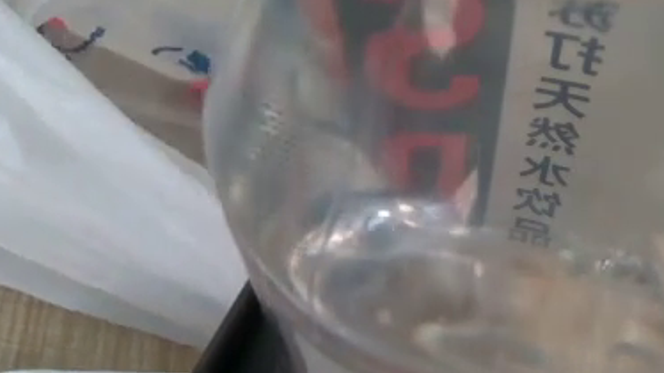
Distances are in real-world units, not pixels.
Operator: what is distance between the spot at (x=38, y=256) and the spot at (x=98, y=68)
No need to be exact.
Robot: 4 inches
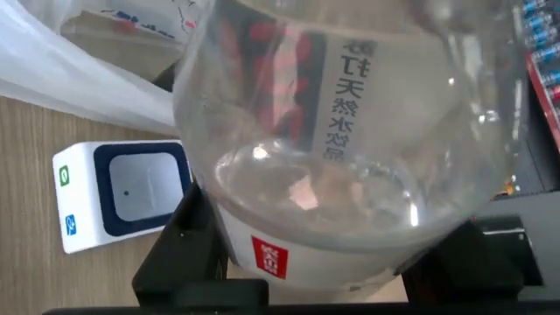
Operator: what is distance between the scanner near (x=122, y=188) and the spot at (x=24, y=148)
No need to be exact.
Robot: 4 inches
